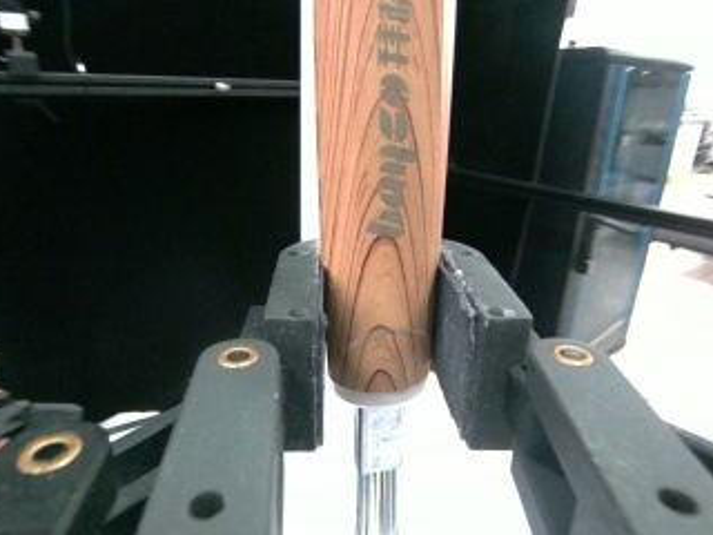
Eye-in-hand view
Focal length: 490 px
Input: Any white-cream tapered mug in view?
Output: No
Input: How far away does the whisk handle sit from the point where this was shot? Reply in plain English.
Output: From where the picture was taken, the whisk handle is about 86 mm away.
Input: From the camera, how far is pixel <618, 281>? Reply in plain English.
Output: Along the camera's viewing axis, pixel <618, 281> is 1865 mm out.
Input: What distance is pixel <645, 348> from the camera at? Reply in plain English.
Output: The camera's distance to pixel <645, 348> comes out to 2124 mm.
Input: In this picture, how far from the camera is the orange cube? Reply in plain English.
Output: I can't tell, because I don't see any orange cube.
